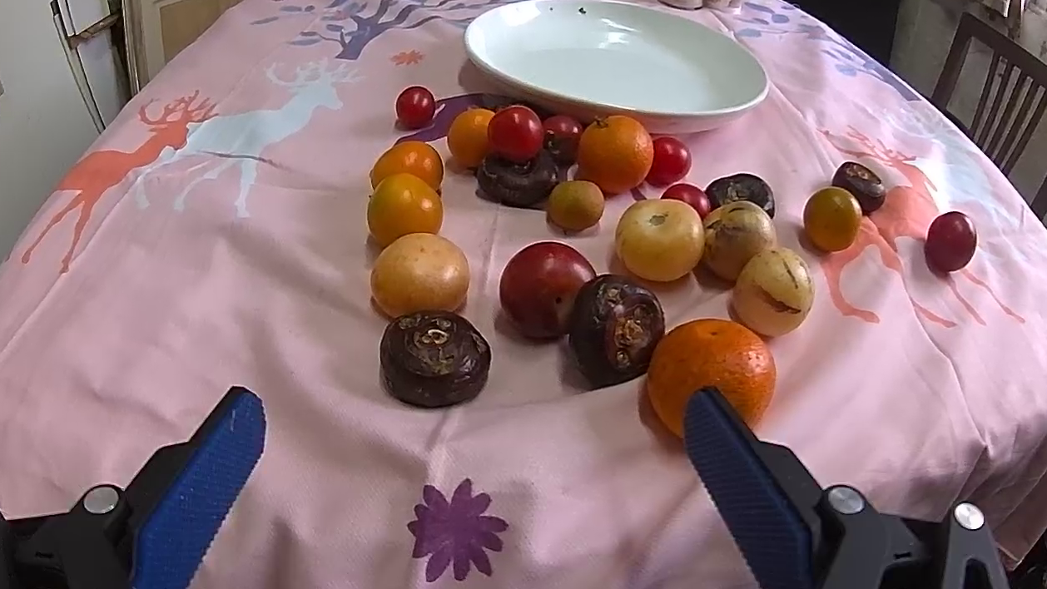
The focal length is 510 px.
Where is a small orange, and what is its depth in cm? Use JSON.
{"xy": [404, 203], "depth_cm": 24.4}
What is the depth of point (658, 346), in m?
0.17
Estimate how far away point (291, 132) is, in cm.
35.6
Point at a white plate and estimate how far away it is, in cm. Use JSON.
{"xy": [584, 56], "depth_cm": 43.3}
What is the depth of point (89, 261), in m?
0.25
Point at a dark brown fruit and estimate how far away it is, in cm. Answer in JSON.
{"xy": [431, 353], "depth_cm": 18.6}
